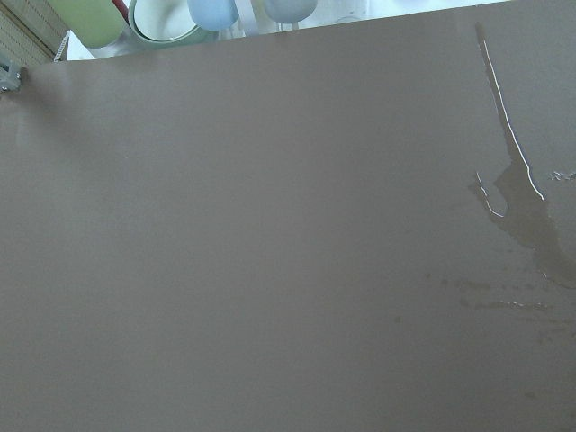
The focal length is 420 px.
Give the depth of the point at (313, 280) relative to the camera. (in cm)
44.8
The point at (54, 393) closer than 20cm to the lens?
nope
Length of the straight line joining the point at (375, 414) and the point at (115, 31) in cm?
59.2
Okay, the point at (375, 414) versus the point at (115, 31): which one's closer to the camera?
point at (375, 414)
